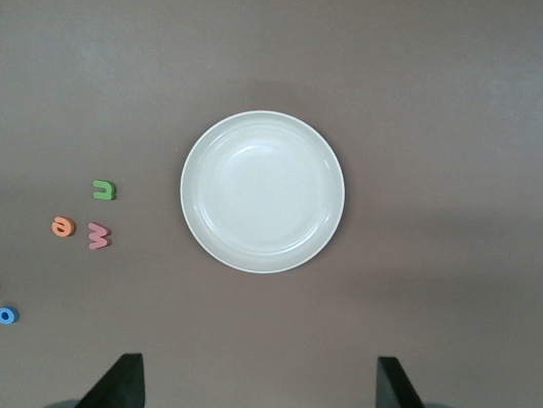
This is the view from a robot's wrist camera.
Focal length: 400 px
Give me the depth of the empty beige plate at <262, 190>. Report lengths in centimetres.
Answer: 50.2 cm
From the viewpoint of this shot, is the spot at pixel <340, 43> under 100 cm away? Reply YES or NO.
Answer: YES
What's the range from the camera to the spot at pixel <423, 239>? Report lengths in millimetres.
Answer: 502 mm
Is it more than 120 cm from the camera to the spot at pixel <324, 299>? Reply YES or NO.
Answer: NO
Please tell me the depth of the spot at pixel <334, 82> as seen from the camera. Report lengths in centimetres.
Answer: 47.5 cm
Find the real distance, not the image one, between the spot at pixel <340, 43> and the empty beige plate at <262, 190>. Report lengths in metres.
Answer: 0.197 m
